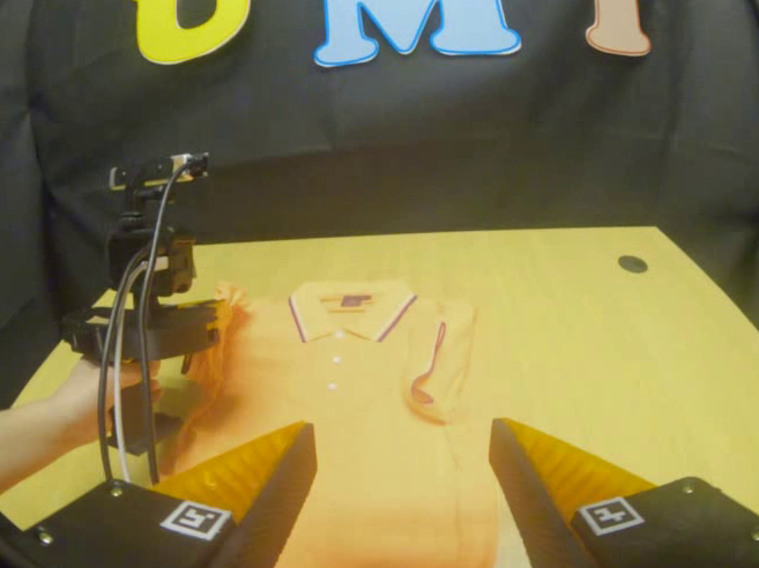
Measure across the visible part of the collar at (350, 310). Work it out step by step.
Actual size ≈ 15.5 cm
Edge pixels: (291, 312), (405, 310)
Size in pixels = √((405 - 291)² + (312 - 310)²) = 114 px
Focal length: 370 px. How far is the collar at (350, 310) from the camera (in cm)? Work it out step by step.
Depth = focal length · actual size / size in pixels = 370 · 15.5 / 114 = 50.3 cm
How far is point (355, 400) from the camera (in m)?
0.353
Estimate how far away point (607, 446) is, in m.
0.271
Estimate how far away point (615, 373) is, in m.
0.348
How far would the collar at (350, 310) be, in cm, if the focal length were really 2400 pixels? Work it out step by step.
Depth = focal length · actual size / size in pixels = 2400 · 15.5 / 114 = 326.3 cm
